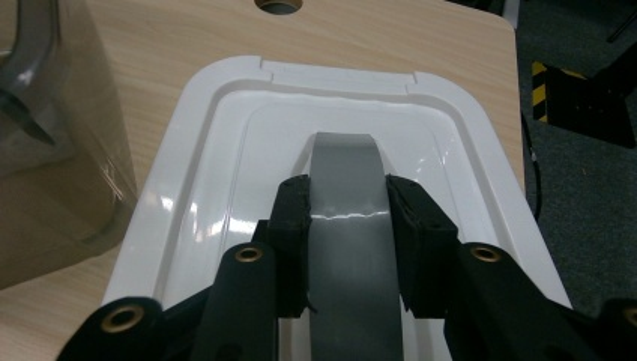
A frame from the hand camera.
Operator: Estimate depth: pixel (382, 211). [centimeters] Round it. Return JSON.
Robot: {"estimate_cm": 9}
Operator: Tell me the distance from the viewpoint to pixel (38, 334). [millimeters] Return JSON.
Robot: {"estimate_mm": 168}
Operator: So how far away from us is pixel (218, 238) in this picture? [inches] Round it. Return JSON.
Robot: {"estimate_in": 7}
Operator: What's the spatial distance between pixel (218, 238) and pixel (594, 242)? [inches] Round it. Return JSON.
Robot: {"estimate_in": 48}
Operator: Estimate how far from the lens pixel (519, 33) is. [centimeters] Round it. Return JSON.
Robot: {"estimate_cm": 148}
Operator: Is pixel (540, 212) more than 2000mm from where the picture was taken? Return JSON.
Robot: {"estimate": false}
